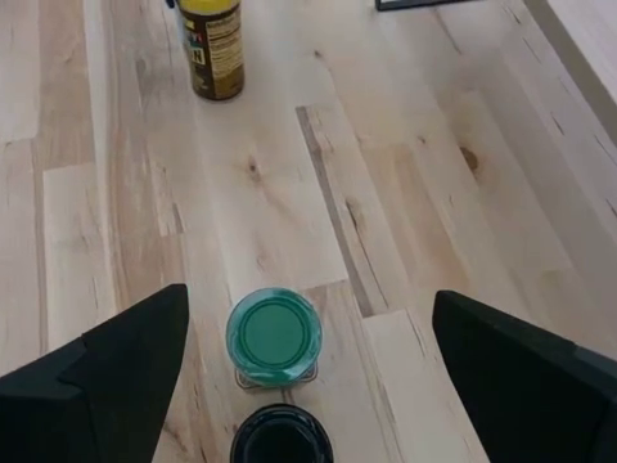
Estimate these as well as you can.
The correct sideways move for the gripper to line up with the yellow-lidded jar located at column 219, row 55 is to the left.
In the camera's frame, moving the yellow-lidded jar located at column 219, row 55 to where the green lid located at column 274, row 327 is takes 4.3 cm to the right, 18.4 cm down and 13.1 cm back.
